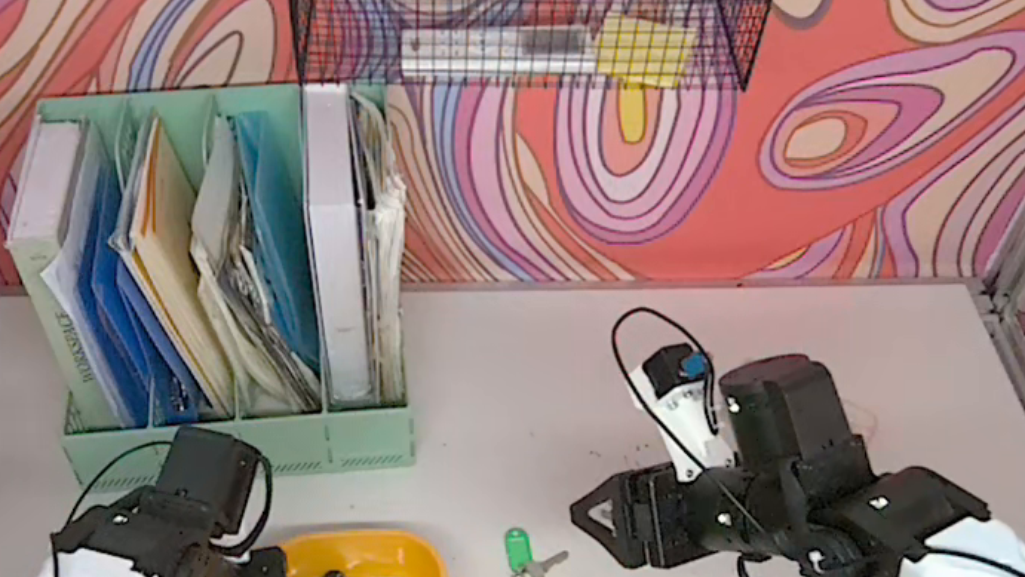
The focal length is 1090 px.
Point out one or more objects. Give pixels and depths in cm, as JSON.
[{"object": "green file organizer rack", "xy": [217, 273], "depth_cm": 93.3}, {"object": "yellow sticky note pad", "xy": [631, 48], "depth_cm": 93.1}, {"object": "white binder in rack", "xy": [335, 244], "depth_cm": 95.4}]
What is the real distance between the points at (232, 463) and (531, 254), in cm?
60.7
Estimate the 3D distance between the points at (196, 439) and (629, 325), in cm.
28.8
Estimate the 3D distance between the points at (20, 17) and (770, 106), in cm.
73.4
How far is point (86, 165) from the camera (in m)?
0.979
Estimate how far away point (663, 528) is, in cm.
73.3
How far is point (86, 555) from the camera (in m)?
0.602
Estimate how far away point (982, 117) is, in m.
1.114
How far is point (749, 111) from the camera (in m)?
1.111
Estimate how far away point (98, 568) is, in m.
0.592
